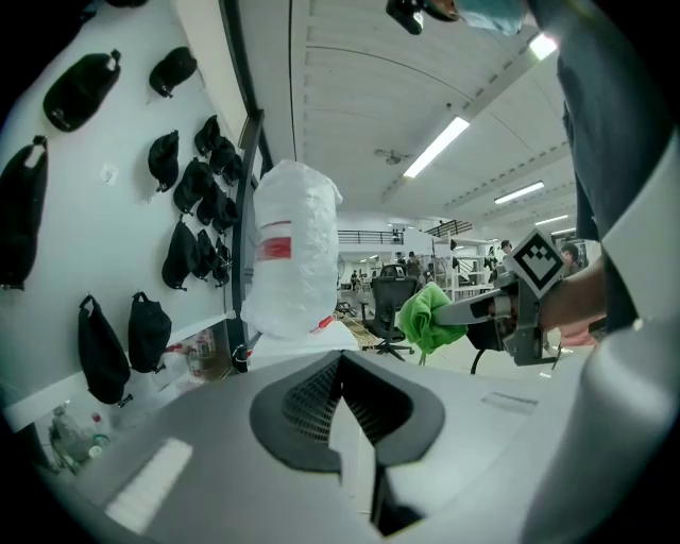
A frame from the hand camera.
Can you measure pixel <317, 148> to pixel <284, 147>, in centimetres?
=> Estimated: 55 centimetres.
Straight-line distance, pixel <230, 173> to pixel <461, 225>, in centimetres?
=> roughly 602 centimetres
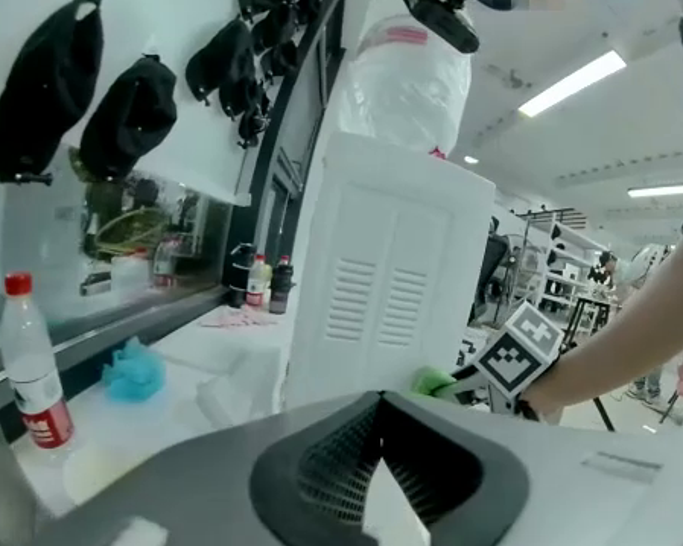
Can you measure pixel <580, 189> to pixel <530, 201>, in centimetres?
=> Estimated: 116 centimetres.
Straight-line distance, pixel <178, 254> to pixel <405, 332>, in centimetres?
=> roughly 79 centimetres
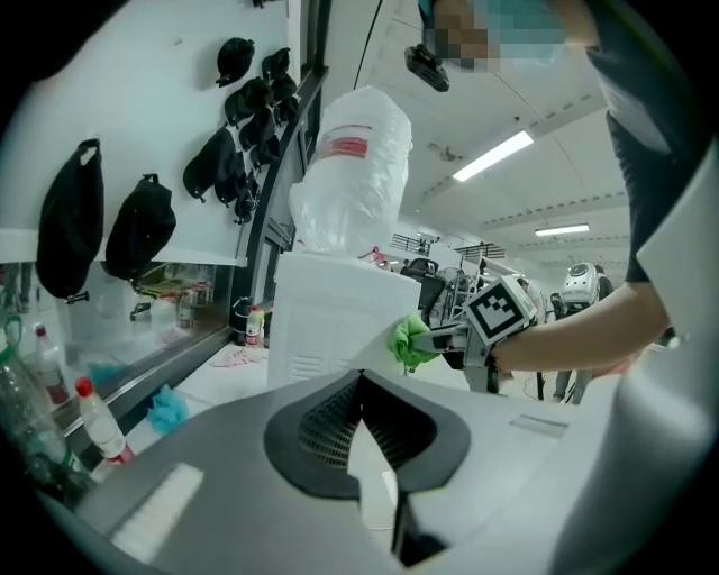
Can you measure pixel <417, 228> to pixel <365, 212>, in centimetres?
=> Estimated: 499 centimetres.
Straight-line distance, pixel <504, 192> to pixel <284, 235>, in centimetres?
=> roughly 377 centimetres
